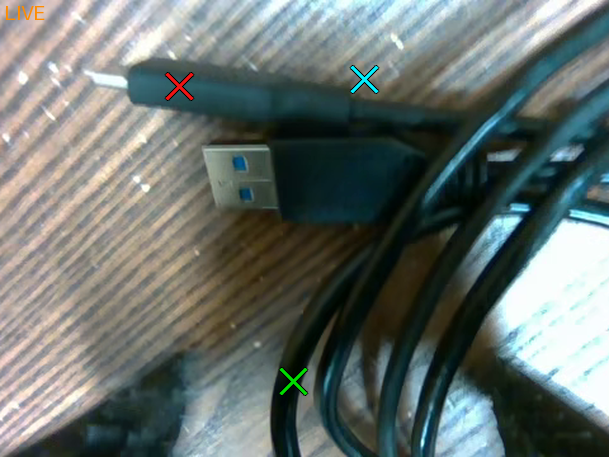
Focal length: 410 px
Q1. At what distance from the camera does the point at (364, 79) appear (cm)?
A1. 7.3

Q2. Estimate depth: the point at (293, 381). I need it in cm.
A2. 8.3

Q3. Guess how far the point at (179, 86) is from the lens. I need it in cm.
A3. 6.7

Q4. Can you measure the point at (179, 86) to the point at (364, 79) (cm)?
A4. 3.1

